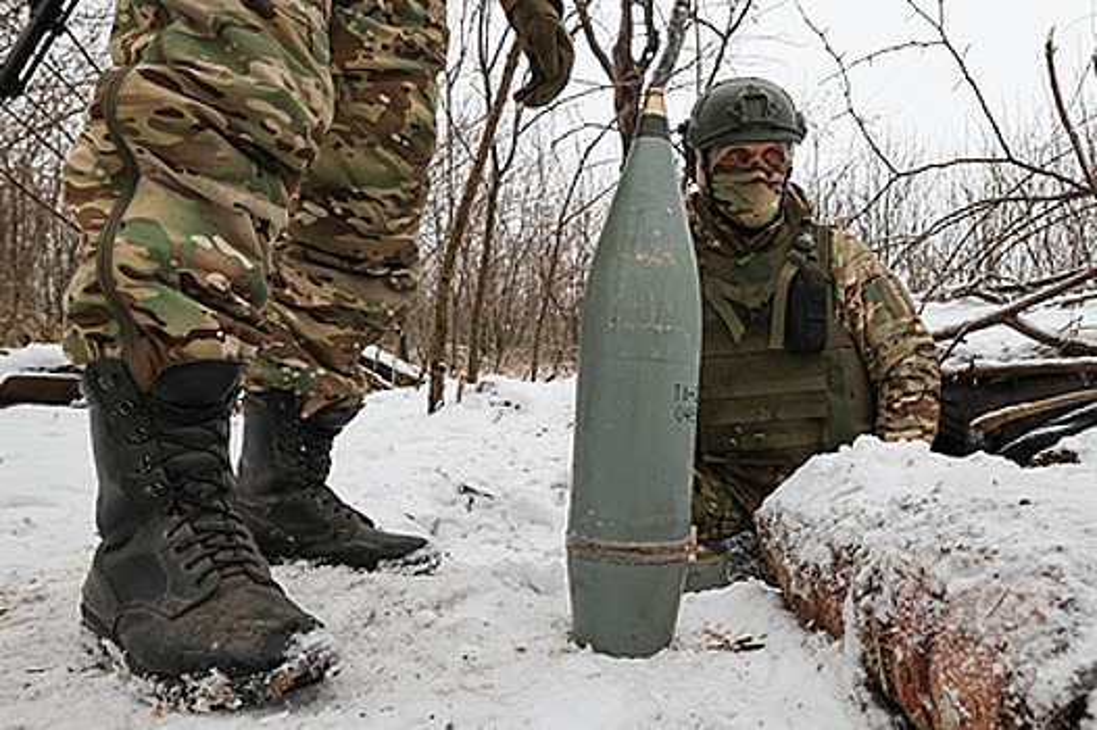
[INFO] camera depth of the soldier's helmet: 2.69 m
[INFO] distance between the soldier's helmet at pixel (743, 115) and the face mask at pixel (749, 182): 0.14 m
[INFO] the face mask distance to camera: 2.72 m
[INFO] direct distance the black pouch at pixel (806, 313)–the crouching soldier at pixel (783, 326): 0.06 m
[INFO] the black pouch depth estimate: 2.72 m
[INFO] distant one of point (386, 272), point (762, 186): point (762, 186)
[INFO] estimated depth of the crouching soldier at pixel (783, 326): 2.73 m
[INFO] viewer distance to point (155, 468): 1.71 m
